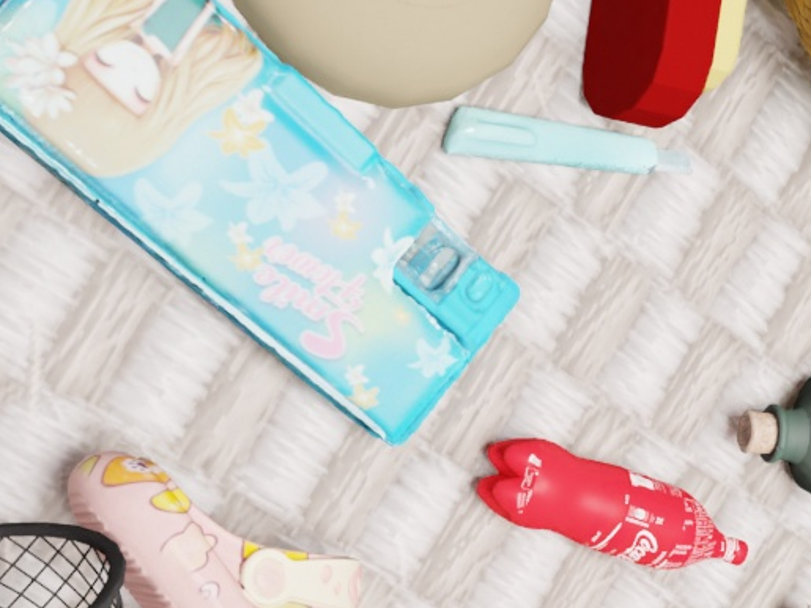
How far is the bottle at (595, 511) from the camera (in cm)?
68.6
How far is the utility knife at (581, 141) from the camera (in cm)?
65.7
